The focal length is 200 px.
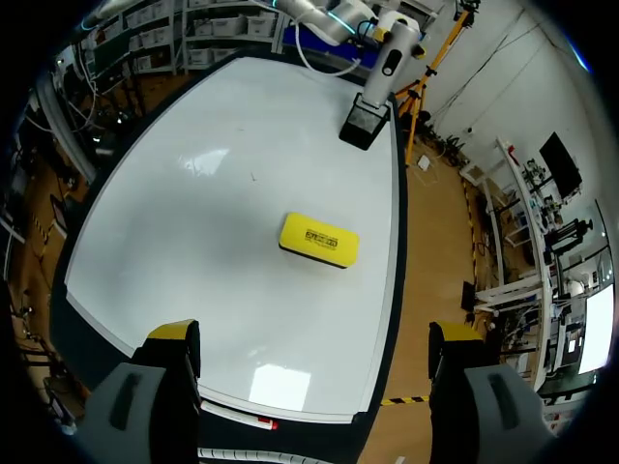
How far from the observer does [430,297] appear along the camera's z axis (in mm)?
1224

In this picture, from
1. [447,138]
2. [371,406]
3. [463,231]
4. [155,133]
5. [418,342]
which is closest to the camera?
[371,406]

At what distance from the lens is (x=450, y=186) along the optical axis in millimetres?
1767

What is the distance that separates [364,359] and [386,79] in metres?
0.473

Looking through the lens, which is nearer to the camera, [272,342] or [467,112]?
[272,342]

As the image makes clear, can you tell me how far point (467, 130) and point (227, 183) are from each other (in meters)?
2.948

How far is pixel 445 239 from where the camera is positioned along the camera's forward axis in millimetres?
1458

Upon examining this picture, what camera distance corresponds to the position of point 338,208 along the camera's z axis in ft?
1.106

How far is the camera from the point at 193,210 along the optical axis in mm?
273

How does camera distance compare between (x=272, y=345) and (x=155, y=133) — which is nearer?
(x=272, y=345)

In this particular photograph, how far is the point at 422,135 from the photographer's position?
1.993 m

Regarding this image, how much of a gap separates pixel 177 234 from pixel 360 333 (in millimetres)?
306

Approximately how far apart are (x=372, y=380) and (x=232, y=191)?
1.203ft

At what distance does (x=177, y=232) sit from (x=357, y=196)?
306 millimetres

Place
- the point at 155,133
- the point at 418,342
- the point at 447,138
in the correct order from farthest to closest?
the point at 447,138 > the point at 418,342 > the point at 155,133

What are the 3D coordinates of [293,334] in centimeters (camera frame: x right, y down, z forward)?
(-2.8, 13.0, 24.7)

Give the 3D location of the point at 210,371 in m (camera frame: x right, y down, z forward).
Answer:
(-0.137, 0.177, 0.198)

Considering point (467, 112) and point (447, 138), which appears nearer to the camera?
point (467, 112)

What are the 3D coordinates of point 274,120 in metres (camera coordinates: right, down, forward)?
(-0.088, -0.252, 0.385)

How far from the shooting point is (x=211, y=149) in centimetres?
32.2

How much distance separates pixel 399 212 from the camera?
0.372 m

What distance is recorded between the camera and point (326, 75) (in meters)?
0.539
